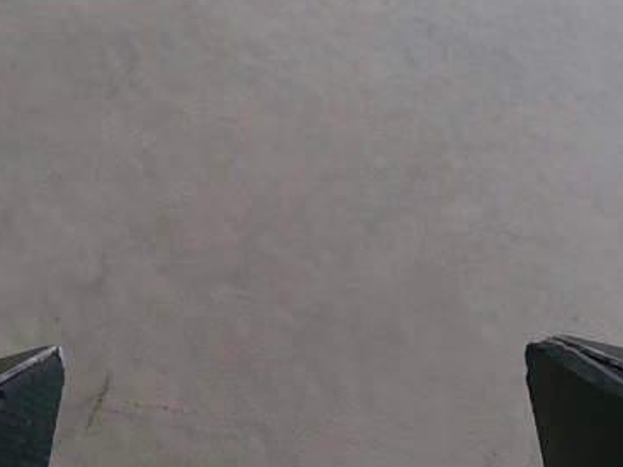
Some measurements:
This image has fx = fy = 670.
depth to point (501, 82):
17.9 centimetres.
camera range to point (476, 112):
17.3 centimetres.
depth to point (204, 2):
17.6 centimetres.
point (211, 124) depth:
15.9 centimetres.
